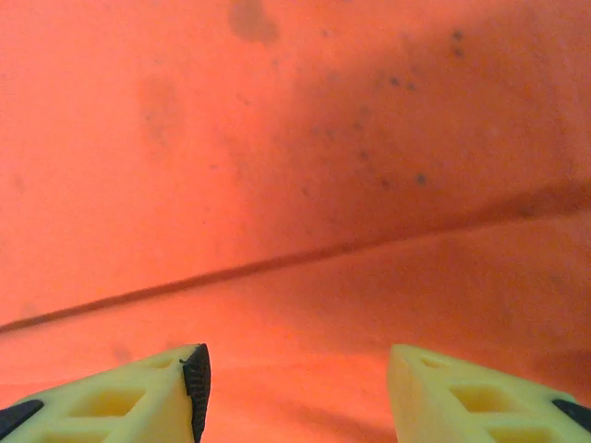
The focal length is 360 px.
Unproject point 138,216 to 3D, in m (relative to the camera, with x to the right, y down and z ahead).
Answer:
(-0.077, -0.004, 0.177)

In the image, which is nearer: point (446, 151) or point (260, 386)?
point (446, 151)

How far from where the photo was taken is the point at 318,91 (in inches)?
5.67

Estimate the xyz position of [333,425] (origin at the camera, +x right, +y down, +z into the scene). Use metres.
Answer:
(0.014, 0.076, 0.136)

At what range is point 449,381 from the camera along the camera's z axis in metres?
0.070

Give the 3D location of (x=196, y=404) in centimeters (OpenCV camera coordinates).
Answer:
(-2.3, 4.2, 8.5)

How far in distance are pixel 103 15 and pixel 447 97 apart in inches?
7.18

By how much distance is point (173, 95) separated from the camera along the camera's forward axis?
172mm

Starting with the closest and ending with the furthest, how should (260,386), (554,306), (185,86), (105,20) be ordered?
(554,306) → (260,386) → (185,86) → (105,20)

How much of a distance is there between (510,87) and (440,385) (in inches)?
3.96

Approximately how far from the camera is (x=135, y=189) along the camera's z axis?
0.179 m

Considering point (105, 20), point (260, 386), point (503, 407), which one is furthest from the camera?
point (105, 20)

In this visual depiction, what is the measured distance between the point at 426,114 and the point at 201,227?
103 mm

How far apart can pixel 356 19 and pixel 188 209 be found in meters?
0.106

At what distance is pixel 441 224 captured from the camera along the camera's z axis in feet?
0.409

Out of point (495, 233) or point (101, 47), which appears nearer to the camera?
point (495, 233)

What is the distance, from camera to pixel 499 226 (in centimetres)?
11.8

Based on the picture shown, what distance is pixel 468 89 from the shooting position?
123 mm

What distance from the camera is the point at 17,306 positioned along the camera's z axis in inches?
8.32

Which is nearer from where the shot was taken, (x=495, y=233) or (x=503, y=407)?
(x=503, y=407)

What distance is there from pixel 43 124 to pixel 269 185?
5.99 inches

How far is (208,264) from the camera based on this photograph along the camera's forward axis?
0.527 feet

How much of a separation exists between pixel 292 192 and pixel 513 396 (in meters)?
0.102
